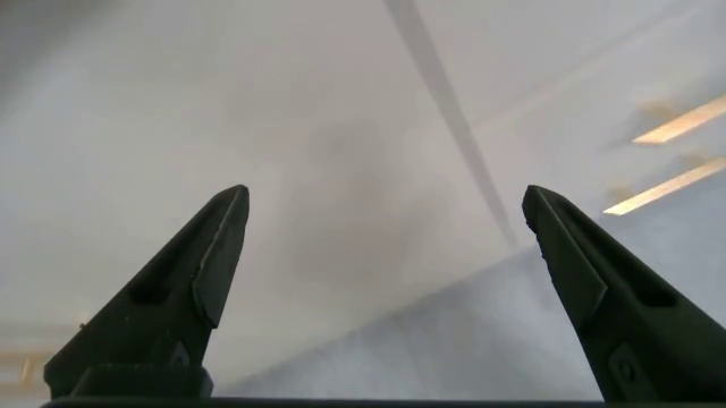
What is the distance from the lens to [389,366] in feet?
2.380

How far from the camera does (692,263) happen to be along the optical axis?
1.836 feet

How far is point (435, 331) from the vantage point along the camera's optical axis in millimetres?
711

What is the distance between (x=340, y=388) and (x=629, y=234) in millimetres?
609

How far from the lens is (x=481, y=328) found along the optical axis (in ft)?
2.228

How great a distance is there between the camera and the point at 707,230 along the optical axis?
561 mm

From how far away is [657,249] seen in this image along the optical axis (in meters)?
0.585

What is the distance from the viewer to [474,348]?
0.677 meters

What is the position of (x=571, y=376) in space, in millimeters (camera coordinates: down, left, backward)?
(284, -342, -599)

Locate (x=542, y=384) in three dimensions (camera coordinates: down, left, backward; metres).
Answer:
(0.305, -0.303, -0.616)

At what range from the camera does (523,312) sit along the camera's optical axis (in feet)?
2.144

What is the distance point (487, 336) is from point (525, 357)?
0.070 meters

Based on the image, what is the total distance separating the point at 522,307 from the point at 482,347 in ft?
0.334

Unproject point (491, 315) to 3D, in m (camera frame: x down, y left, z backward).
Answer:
(0.207, -0.239, -0.677)

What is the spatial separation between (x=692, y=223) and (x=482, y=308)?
0.352 metres

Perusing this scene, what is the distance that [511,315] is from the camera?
66.2cm
